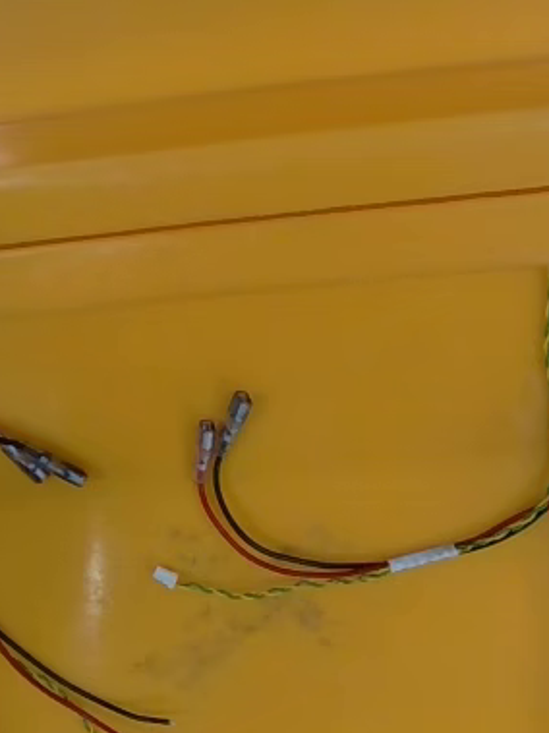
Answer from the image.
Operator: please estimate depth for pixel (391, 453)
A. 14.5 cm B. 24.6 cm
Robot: B
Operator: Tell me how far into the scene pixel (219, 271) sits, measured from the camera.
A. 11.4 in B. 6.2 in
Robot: B
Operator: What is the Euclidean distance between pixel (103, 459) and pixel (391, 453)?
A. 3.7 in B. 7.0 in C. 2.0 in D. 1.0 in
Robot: A
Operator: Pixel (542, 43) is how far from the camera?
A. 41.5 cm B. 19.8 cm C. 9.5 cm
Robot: B
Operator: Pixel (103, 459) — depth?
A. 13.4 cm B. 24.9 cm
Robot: B
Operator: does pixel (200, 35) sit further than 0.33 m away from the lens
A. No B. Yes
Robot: A
